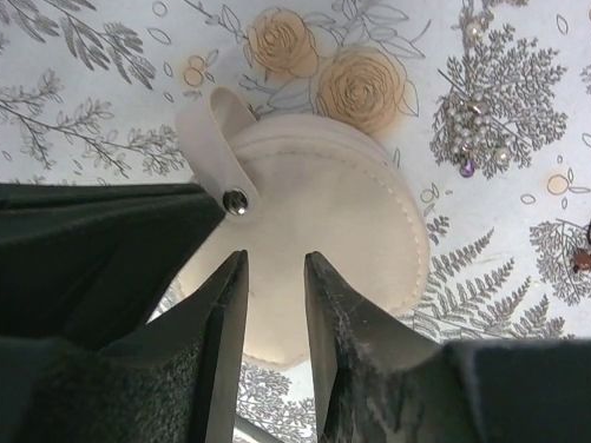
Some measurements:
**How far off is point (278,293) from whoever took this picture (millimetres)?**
Maybe 179mm.

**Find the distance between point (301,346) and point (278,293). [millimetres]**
Somewhere around 27mm.

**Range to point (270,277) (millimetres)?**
Its depth is about 176mm.

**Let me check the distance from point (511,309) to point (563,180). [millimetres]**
Somewhere around 67mm.

